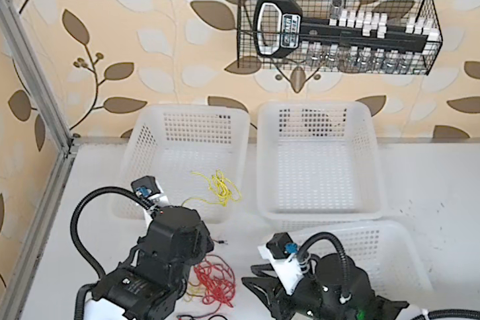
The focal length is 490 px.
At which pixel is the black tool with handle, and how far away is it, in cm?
(281, 30), 85.6 cm
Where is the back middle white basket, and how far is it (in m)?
(317, 162), 1.184 m
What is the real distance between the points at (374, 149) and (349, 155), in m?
0.120
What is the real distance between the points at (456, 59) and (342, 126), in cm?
29.5
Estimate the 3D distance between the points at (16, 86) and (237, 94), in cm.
49.3
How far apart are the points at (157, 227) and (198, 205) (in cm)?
50.6
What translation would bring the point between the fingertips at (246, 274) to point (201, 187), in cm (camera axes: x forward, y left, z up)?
1.8, 7.8, 14.6
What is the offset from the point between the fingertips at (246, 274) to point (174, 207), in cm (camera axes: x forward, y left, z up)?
-18.3, 8.8, 11.8
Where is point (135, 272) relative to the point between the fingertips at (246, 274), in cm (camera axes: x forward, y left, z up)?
-19.4, 13.6, 3.5
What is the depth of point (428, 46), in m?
0.849
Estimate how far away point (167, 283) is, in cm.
60.5
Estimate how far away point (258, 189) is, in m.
0.997
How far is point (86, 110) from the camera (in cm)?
120.4
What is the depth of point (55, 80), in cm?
113.2
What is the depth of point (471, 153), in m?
1.232
